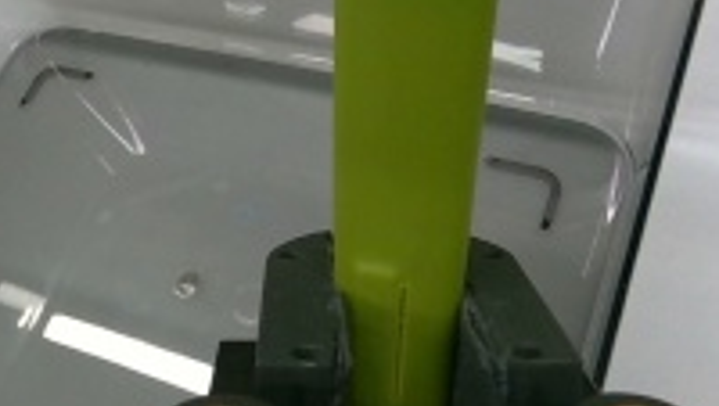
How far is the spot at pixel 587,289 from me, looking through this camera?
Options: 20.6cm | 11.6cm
20.6cm
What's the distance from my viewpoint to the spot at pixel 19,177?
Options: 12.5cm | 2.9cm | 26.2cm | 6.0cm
26.2cm
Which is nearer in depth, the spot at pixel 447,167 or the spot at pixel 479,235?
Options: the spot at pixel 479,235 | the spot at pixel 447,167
the spot at pixel 447,167
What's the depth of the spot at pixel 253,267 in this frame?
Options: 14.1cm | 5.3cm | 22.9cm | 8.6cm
22.9cm
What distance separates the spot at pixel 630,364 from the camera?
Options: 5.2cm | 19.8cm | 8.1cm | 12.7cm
19.8cm
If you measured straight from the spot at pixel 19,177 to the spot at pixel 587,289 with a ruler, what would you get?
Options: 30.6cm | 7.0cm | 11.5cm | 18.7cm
18.7cm
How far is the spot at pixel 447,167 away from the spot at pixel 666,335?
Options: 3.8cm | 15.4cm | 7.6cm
15.4cm
